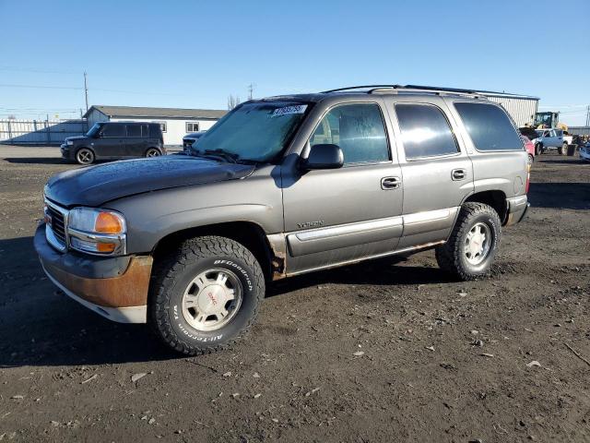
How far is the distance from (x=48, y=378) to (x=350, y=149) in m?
2.85

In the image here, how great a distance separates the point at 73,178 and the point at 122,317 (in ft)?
4.00

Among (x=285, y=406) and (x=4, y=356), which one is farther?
(x=4, y=356)

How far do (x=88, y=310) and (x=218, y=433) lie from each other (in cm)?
214

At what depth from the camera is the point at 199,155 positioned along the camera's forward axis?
14.1ft

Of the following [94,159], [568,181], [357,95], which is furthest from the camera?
[94,159]

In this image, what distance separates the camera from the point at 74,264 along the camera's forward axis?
3.11 metres

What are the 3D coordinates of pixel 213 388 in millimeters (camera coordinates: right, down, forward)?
(-519, 1058, 3008)

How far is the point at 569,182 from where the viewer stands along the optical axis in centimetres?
1534

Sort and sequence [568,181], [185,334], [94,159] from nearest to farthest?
1. [185,334]
2. [568,181]
3. [94,159]

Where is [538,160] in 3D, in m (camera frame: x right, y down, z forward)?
(14.26, -3.59, 27.67)

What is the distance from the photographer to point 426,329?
12.8ft

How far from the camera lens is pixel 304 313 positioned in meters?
4.21

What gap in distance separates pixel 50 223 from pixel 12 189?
954 cm

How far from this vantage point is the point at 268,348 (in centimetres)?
356

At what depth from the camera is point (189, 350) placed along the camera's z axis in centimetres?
336

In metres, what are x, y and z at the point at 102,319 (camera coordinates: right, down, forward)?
(-1.61, 0.82, 3.96)

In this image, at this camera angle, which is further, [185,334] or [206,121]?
[206,121]

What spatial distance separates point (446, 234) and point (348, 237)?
1.37 metres

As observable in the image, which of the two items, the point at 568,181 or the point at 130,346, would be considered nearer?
the point at 130,346

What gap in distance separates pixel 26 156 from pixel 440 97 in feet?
85.9

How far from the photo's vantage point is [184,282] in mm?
3246

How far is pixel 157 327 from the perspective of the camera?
322 centimetres
